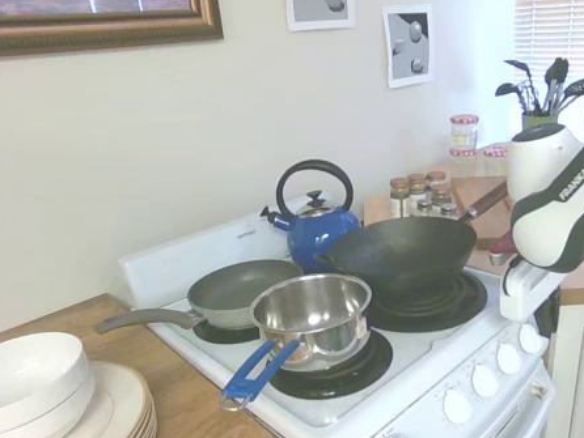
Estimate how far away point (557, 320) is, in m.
0.818
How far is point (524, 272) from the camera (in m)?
0.704
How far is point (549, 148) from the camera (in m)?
0.638
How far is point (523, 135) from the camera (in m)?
0.666
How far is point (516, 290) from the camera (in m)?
0.703
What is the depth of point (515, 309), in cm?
71.6
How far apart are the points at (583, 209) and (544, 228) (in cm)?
5.0
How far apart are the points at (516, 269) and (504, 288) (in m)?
0.030
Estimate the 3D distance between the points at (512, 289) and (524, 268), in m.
0.034
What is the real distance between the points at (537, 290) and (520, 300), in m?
0.043
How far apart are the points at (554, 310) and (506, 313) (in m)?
0.119
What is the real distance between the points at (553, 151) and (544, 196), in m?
0.108
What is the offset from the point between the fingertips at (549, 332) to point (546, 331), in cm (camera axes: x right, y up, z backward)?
-0.8, 0.4, 1.0
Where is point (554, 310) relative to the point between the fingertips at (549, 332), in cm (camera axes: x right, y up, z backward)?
-0.3, 4.1, 3.1
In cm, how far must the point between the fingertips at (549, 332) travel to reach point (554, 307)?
5.7
